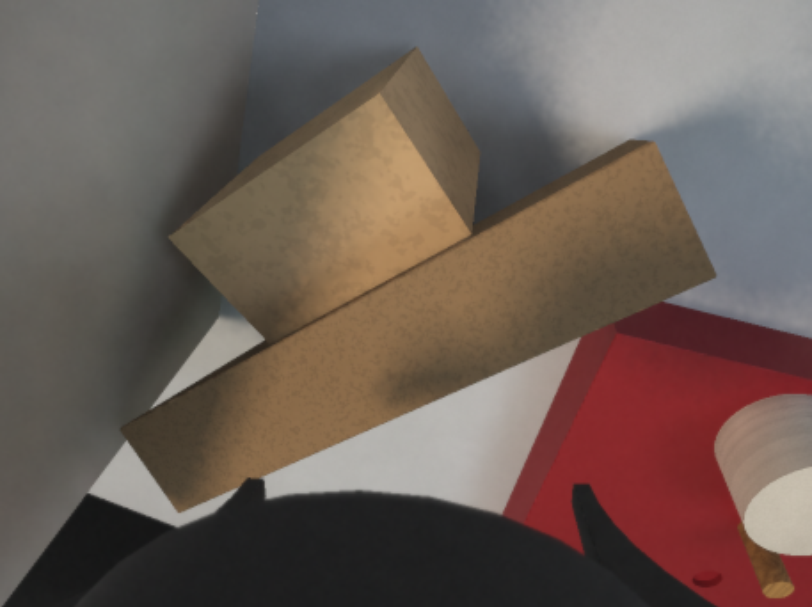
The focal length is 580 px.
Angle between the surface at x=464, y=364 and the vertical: 72°
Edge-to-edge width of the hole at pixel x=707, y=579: 0.014 metres
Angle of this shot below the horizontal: 57°
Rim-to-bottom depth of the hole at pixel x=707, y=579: 0.004 metres
